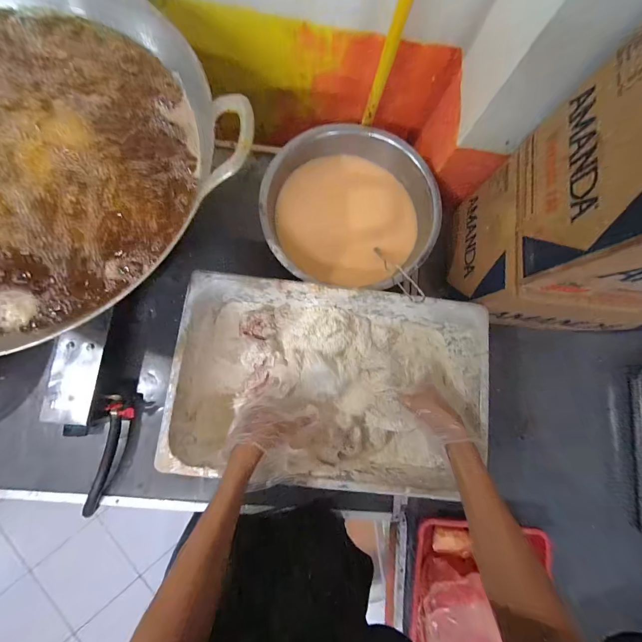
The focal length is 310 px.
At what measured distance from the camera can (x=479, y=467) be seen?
1.399 ft

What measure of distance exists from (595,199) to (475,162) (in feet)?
0.933

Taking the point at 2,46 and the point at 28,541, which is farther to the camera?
the point at 28,541

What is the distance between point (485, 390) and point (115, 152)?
0.678m

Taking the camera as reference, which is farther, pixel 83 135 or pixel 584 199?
pixel 83 135

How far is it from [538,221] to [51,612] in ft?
6.746

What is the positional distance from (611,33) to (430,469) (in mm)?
656

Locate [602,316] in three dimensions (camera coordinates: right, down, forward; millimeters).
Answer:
(518, -9, 563)

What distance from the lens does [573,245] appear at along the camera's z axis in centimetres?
36.7

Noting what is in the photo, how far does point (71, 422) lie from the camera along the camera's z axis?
54.0 cm

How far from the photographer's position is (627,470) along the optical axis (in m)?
0.669

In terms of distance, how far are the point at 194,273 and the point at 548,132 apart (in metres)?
0.574

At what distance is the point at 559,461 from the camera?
0.756 metres

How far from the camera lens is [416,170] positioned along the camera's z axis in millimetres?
603

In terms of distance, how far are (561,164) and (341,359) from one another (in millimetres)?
430

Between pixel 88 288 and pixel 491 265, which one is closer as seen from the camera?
pixel 88 288

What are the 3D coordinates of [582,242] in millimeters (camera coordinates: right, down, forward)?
(304, -91, 356)

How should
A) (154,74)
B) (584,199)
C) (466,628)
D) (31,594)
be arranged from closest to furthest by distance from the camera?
1. (584,199)
2. (154,74)
3. (466,628)
4. (31,594)

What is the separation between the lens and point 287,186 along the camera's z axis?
2.012 feet

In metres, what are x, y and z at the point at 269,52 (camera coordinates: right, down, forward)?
(-0.104, -0.544, 0.620)

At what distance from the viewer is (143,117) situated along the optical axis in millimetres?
448

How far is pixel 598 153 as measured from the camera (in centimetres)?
34.9

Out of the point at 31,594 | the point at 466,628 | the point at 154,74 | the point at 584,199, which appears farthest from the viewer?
the point at 31,594
